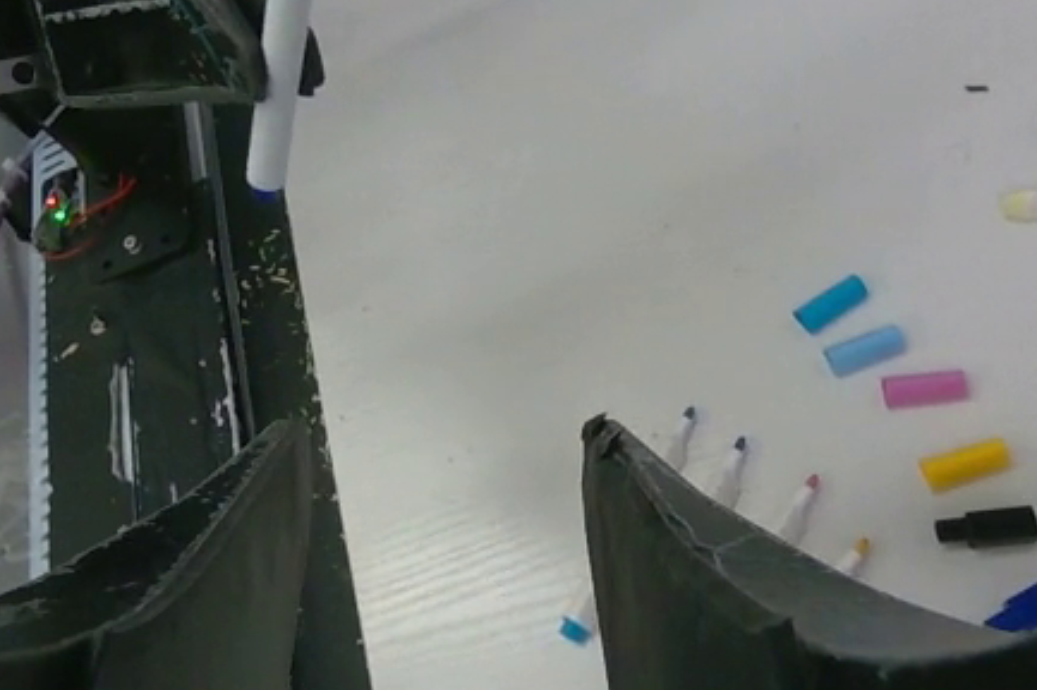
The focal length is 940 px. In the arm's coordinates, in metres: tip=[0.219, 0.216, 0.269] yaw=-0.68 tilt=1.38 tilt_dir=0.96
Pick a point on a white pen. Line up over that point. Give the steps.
White pen: at (805, 497)
Spot straight below the gripper: (657, 656)
Offset right in the picture ≈ 0.066 m
Offset up in the picture ≈ 0.057 m
Picture right, in the arm's axes = (cos(yaw), sin(yaw)) = (cos(-0.68), sin(-0.68)) = (0.778, -0.629)
Picture up, in the arm's axes = (-sin(yaw), cos(yaw)) = (0.629, 0.778)
Move = offset right × picture right + offset up × picture up = 0.066 × (0.778, -0.629) + 0.057 × (0.629, 0.778) = (0.087, 0.003) m
Target = tip + move = (0.219, 0.216) + (0.087, 0.003) = (0.306, 0.219) m
Distance to move = √(0.087² + 0.003²) = 0.087 m
Lined up already (within 0.02 m)? 0.087 ≥ 0.02, so no
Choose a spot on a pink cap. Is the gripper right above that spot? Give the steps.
Pink cap: at (928, 389)
Spot straight below the gripper: (657, 656)
Offset right in the picture ≈ 0.119 m
Offset up in the picture ≈ 0.096 m
Picture right, in the arm's axes = (cos(yaw), sin(yaw)) = (cos(-0.68), sin(-0.68)) = (0.778, -0.629)
Picture up, in the arm's axes = (-sin(yaw), cos(yaw)) = (0.629, 0.778)
Move = offset right × picture right + offset up × picture up = 0.119 × (0.778, -0.629) + 0.096 × (0.629, 0.778) = (0.153, 0.000) m
Target = tip + move = (0.219, 0.216) + (0.153, 0.000) = (0.372, 0.216) m
Distance to move = √(0.153² + 0.000²) = 0.153 m
Lined up (within 0.02 m)? 0.153 ≥ 0.02, so no
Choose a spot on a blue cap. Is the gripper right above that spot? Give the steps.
Blue cap: at (848, 358)
Spot straight below the gripper: (657, 656)
Offset right in the picture ≈ 0.092 m
Offset up in the picture ≈ 0.114 m
Picture right, in the arm's axes = (cos(yaw), sin(yaw)) = (cos(-0.68), sin(-0.68)) = (0.778, -0.629)
Picture up, in the arm's axes = (-sin(yaw), cos(yaw)) = (0.629, 0.778)
Move = offset right × picture right + offset up × picture up = 0.092 × (0.778, -0.629) + 0.114 × (0.629, 0.778) = (0.143, 0.031) m
Target = tip + move = (0.219, 0.216) + (0.143, 0.031) = (0.362, 0.247) m
Distance to move = √(0.143² + 0.031²) = 0.146 m
Lined up (within 0.02 m)? 0.146 ≥ 0.02, so no
